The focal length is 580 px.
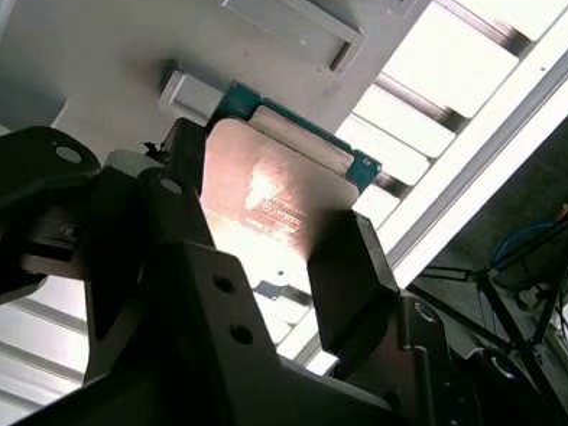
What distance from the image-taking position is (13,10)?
0.218 metres

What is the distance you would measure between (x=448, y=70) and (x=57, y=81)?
16.5 cm

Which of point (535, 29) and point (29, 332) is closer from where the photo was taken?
point (535, 29)

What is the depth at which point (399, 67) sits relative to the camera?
24.9cm

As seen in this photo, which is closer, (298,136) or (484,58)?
(298,136)

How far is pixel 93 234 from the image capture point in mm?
105

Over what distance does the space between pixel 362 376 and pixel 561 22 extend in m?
0.198

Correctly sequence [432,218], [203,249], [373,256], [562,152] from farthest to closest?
[562,152]
[432,218]
[373,256]
[203,249]

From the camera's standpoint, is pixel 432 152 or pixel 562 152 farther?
pixel 562 152

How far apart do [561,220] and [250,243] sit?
3.896 ft

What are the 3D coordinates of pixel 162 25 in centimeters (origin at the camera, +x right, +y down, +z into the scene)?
(-4.8, -7.4, 22.6)

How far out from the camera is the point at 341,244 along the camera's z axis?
0.488ft

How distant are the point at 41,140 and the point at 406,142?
0.644 ft

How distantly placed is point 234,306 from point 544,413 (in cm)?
6.3

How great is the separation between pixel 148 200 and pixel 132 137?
15.8cm

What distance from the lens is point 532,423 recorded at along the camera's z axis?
4.01 inches

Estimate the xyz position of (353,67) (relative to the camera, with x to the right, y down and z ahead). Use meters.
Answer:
(0.028, -0.059, 0.240)

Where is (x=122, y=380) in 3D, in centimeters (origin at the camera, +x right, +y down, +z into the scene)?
(-2.1, 2.1, 7.1)

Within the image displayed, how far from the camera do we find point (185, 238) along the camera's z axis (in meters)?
0.095

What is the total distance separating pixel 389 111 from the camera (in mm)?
260

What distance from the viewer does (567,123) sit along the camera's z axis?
3.941 feet

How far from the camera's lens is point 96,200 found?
104 millimetres

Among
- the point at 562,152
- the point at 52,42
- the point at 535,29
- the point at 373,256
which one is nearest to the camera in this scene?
the point at 373,256
